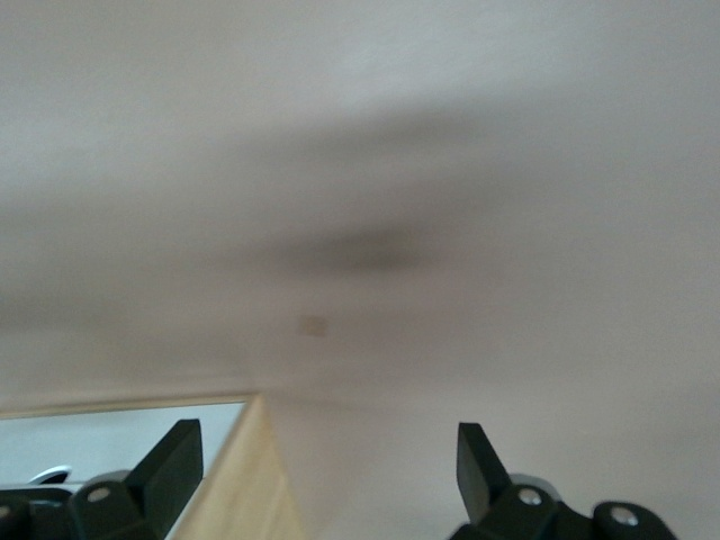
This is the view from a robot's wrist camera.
Of the two, the spot at (6, 326) and the spot at (349, 152), the one nearest the camera is the spot at (349, 152).
Of the two, the spot at (592, 379) and the spot at (483, 195), the one nearest the camera is the spot at (483, 195).
The z-distance from the camera to the spot at (384, 221) is 38 cm.
Measured from the camera, the spot at (43, 171) is 40 cm away.
The spot at (6, 326) and the spot at (349, 152) are 43 cm apart.
Measured from the camera, the spot at (651, 312) is 39 cm away.
In the real scene, the spot at (483, 195) and the spot at (384, 221) are separated by 9 cm, point to point.
